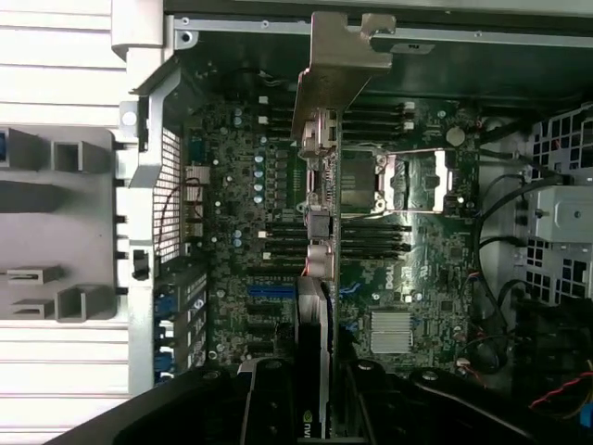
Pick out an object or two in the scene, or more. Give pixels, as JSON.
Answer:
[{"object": "gpu", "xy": [318, 186]}]

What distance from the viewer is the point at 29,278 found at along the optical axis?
37.3 cm

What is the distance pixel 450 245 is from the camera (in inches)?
15.42

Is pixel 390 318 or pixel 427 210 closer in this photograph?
pixel 427 210

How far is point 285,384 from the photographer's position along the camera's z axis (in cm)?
9.5

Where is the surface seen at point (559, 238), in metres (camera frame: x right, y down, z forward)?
(0.229, 0.010, 0.313)

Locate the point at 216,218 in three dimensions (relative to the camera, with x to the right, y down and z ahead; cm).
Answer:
(-8.3, -0.9, 38.1)

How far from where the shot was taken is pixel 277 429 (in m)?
0.073

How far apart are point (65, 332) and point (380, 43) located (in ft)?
1.412

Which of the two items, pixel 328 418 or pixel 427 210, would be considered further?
pixel 427 210

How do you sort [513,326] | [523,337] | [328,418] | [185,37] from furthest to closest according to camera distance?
[513,326] → [523,337] → [185,37] → [328,418]

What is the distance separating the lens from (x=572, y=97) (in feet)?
1.197

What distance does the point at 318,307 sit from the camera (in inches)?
5.16

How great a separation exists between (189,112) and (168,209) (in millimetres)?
87

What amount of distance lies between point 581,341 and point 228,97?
403mm

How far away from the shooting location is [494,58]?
264mm

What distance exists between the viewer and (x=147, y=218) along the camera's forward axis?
232 mm

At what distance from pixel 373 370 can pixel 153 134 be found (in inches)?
8.28
